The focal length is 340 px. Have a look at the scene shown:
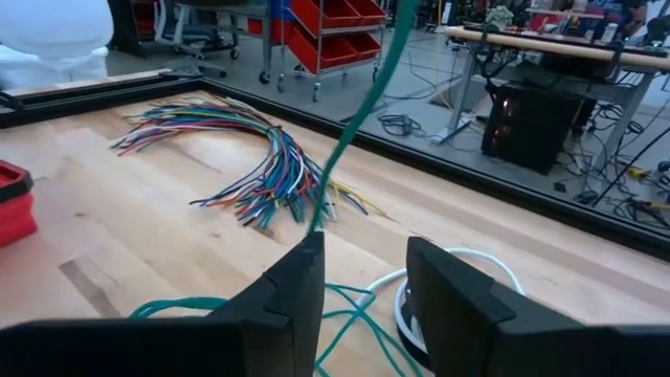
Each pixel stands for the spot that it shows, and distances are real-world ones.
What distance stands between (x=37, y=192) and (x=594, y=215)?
57.3 cm

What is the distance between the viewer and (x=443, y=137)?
99.96 inches

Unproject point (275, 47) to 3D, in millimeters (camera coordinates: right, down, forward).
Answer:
(-624, -1459, 3458)

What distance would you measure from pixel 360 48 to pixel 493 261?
11.493ft

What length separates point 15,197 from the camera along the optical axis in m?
0.263

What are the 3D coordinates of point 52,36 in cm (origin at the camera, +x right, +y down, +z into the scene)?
(-118.8, -64.4, 140.4)

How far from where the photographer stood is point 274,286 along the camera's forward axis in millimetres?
69

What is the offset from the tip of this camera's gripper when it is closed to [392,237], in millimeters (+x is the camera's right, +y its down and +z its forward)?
(42, 26, 214)

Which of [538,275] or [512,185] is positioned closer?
[538,275]

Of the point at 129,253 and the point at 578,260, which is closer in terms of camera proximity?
the point at 129,253

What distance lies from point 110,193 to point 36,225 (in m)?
0.069

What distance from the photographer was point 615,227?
34.4 centimetres

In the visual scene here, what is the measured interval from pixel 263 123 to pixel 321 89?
3.075 metres

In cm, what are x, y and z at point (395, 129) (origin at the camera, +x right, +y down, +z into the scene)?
(45.7, -47.4, 264.9)

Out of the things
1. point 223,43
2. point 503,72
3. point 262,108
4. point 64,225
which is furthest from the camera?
point 223,43

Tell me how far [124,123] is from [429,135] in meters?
2.376

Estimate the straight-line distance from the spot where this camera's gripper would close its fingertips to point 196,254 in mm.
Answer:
217

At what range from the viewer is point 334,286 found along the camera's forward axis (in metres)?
0.265

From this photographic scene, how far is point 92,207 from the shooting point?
0.324 meters

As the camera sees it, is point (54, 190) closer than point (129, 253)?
No

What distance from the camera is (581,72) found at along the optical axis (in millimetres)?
2035

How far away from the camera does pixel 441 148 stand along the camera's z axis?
2.415 meters

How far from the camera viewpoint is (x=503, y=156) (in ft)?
7.663

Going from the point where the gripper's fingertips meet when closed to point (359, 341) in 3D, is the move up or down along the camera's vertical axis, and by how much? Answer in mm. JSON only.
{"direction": "down", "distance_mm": 83}

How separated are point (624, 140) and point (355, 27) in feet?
7.888

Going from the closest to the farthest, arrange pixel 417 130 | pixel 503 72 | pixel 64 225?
pixel 64 225, pixel 503 72, pixel 417 130

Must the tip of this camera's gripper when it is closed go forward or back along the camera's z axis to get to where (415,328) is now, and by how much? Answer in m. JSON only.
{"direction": "forward", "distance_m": 0.116}
